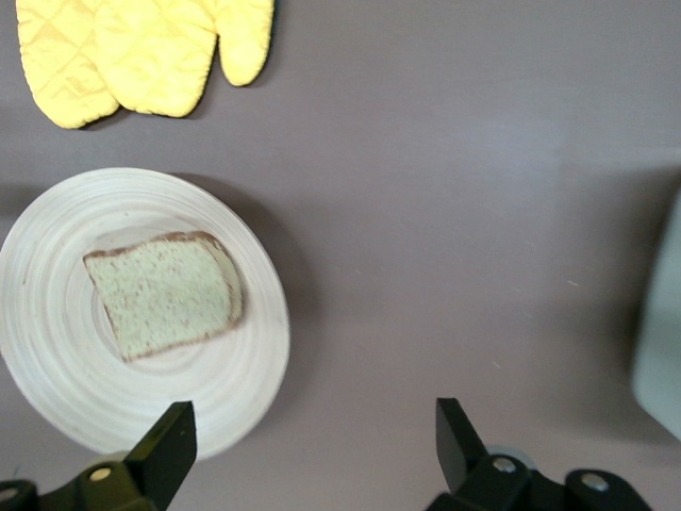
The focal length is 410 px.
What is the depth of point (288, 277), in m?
0.42
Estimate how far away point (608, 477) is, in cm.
9.5
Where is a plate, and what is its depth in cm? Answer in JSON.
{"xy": [98, 398], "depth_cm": 43.9}
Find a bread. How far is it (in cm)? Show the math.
Position in the image: (168, 290)
Endpoints: (153, 239), (182, 344)
Size in pixels = √((182 − 153)² + (344 − 239)²) = 109 px
Real size ≈ 10.6 cm
Depth = focal length × real size / size in pixels = 410 × 10.6 / 109 = 39.9 cm
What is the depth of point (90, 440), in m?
0.44
